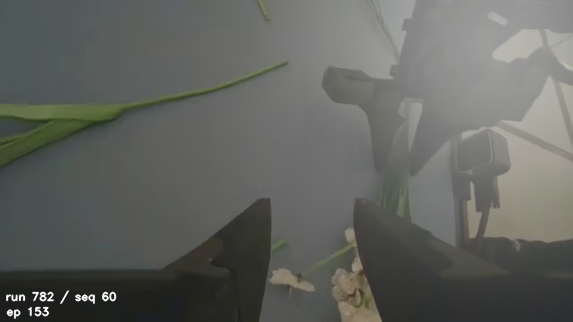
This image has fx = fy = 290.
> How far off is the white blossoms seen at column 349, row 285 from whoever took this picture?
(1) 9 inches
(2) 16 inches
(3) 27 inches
1
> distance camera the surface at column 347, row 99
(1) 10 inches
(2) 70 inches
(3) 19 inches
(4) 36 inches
1
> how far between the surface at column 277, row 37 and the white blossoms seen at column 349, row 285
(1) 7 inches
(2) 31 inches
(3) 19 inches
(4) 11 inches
4
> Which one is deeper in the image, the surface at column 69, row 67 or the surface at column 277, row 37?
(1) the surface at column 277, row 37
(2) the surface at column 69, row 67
1
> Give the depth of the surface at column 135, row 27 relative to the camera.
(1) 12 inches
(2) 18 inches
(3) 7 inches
1
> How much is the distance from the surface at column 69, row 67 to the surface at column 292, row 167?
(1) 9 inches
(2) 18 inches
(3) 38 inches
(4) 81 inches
1
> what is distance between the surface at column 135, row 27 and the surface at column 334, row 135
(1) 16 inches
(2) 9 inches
2
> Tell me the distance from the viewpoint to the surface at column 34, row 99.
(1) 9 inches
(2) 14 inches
1
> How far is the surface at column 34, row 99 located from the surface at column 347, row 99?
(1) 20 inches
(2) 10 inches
2
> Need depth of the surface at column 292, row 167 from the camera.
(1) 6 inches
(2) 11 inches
2
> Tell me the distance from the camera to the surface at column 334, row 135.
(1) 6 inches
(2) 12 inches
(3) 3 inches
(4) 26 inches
2
